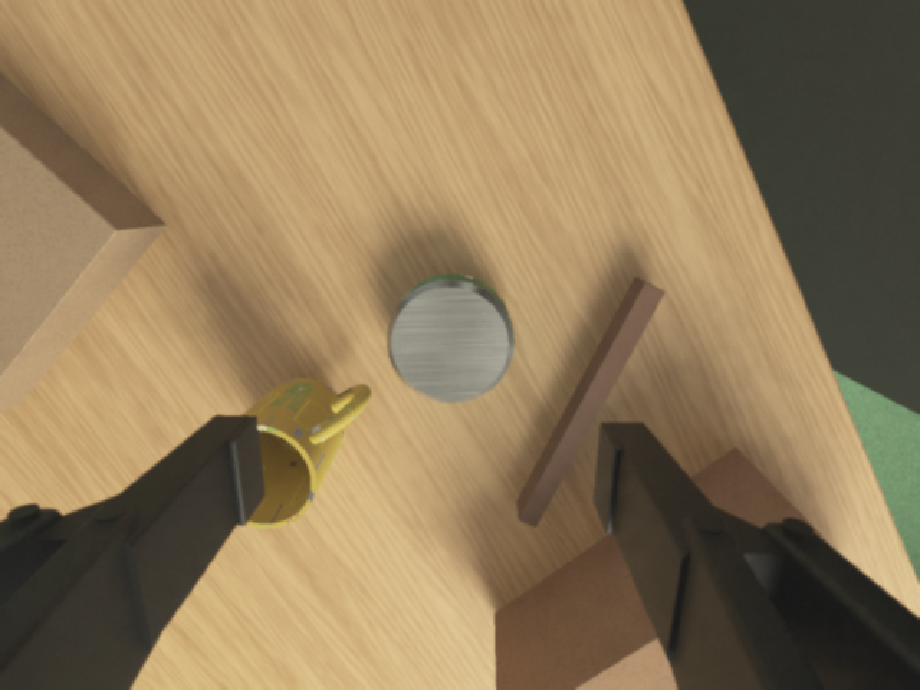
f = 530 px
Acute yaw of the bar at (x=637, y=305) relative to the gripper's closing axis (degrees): 67°
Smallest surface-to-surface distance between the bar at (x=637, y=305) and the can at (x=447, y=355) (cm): 5.7 cm
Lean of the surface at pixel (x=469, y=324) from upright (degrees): 90°
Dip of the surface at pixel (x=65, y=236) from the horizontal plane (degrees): 0°
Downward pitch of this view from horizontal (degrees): 74°
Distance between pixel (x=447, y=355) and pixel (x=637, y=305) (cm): 12.8 cm
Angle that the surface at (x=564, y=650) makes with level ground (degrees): 90°
